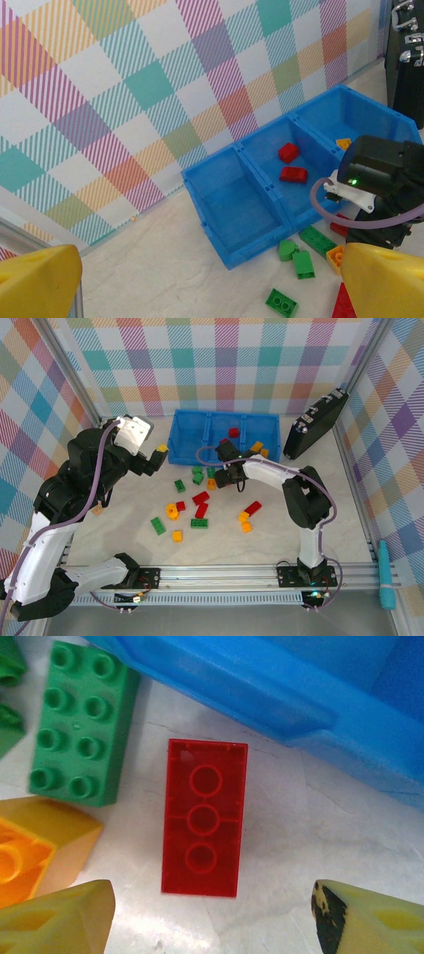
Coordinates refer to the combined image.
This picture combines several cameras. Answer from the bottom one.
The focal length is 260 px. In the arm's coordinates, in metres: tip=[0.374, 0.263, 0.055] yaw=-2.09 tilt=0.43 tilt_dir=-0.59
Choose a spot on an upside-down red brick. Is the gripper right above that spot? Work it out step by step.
Upside-down red brick: at (204, 817)
Where the gripper would land: (211, 878)
Offset right in the picture ~ -0.003 m
Offset up in the picture ~ 0.026 m
Picture right, in the arm's axes = (cos(yaw), sin(yaw)) = (cos(-2.09), sin(-2.09)) = (-0.496, -0.868)
Picture up, in the arm's axes = (-sin(yaw), cos(yaw)) = (0.868, -0.496)
Move = offset right * picture right + offset up * picture up = -0.003 * (-0.496, -0.868) + 0.026 * (0.868, -0.496) = (0.024, -0.010) m
Target = tip + move = (0.374, 0.263) + (0.024, -0.010) = (0.398, 0.253) m
Distance to move = sqrt(0.024**2 + (-0.010)**2) = 0.026 m
Lined up (within 0.02 m)? 0.026 >= 0.02, so no
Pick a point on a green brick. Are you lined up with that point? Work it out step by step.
Green brick: at (81, 722)
Where the gripper would land: (211, 878)
Offset right in the picture ~ -0.054 m
Offset up in the picture ~ 0.066 m
Picture right, in the arm's axes = (cos(yaw), sin(yaw)) = (cos(-2.09), sin(-2.09)) = (-0.496, -0.868)
Picture up, in the arm's axes = (-sin(yaw), cos(yaw)) = (0.868, -0.496)
Move = offset right * picture right + offset up * picture up = -0.054 * (-0.496, -0.868) + 0.066 * (0.868, -0.496) = (0.084, 0.014) m
Target = tip + move = (0.374, 0.263) + (0.084, 0.014) = (0.458, 0.277) m
Distance to move = sqrt(0.084**2 + 0.014**2) = 0.085 m
Lined up (within 0.02 m)? 0.085 >= 0.02, so no
